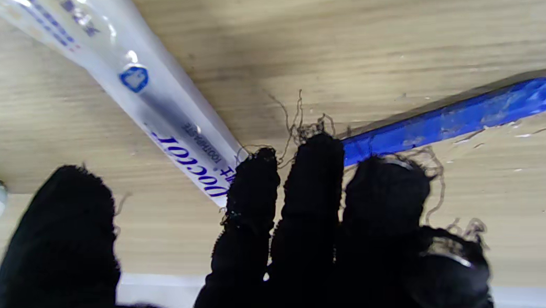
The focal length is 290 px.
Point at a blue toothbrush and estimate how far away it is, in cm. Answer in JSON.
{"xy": [474, 112], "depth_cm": 12.4}
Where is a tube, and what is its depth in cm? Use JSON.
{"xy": [158, 103], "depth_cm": 11.1}
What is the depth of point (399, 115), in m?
0.139
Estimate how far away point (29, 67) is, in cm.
12.9
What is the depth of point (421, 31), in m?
0.103
